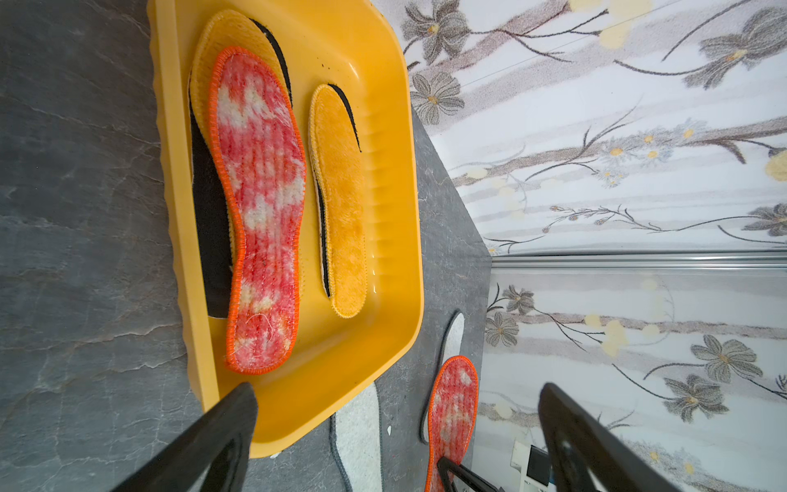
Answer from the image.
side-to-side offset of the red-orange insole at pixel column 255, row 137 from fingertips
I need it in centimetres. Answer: left 11.1cm
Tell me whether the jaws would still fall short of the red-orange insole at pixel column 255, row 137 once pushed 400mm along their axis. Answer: no
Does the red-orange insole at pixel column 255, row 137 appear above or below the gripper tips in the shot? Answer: above
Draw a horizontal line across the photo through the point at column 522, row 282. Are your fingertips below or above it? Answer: below
